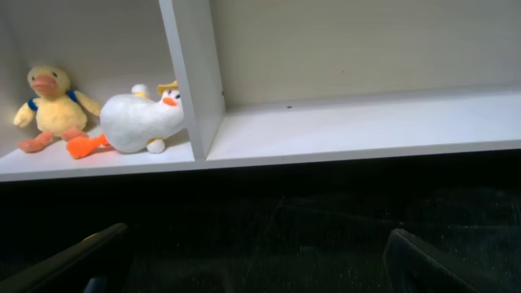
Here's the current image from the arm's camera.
<question>The white plush duck near (x=140, y=120), relative to the gripper: left side or right side? Tell me briefly.</question>
<answer>Left, judging by the image.</answer>
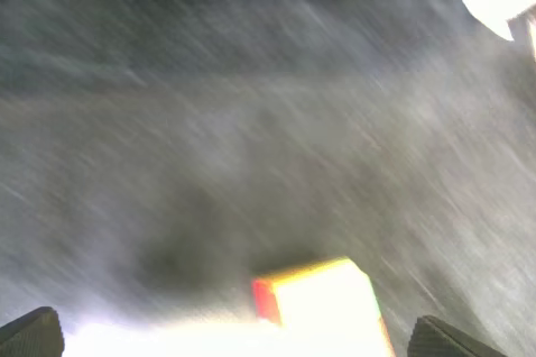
<question>The small two-by-two colour cube, relative to the gripper: left side or right side? Tell me briefly.</question>
<answer>Right, judging by the image.</answer>
